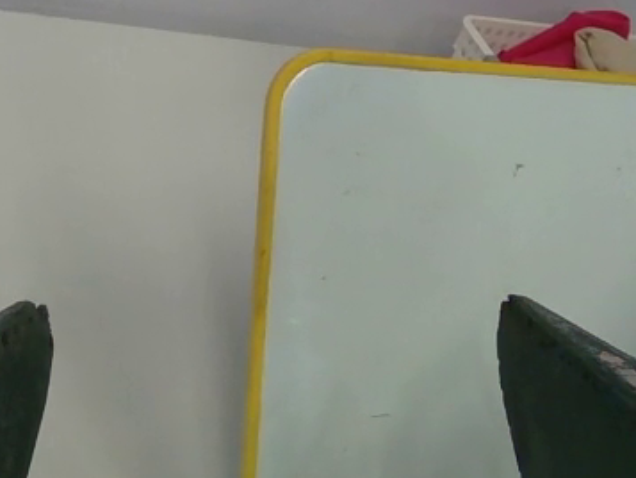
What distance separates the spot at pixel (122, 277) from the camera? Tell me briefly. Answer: The camera sees the spot at pixel (122, 277) at a depth of 513 millimetres.
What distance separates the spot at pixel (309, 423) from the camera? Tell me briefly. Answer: The camera sees the spot at pixel (309, 423) at a depth of 359 millimetres.
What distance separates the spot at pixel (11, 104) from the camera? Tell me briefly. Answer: The camera sees the spot at pixel (11, 104) at a depth of 581 millimetres.
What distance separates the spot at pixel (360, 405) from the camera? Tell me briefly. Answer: The camera sees the spot at pixel (360, 405) at a depth of 371 millimetres.
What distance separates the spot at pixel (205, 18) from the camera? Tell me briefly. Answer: The camera sees the spot at pixel (205, 18) at a depth of 736 millimetres.
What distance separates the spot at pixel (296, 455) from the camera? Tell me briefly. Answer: The camera sees the spot at pixel (296, 455) at a depth of 360 millimetres.
